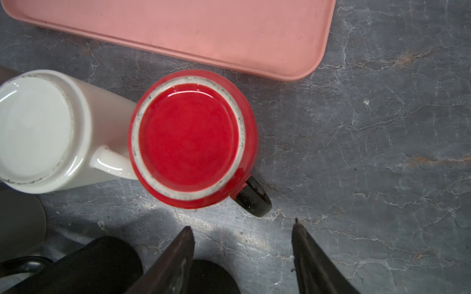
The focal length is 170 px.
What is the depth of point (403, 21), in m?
0.176
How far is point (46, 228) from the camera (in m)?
0.192
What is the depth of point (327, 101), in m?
0.177
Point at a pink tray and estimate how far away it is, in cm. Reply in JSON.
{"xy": [265, 38], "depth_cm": 18.2}
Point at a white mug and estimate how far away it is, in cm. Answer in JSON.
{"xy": [64, 120], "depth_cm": 11.2}
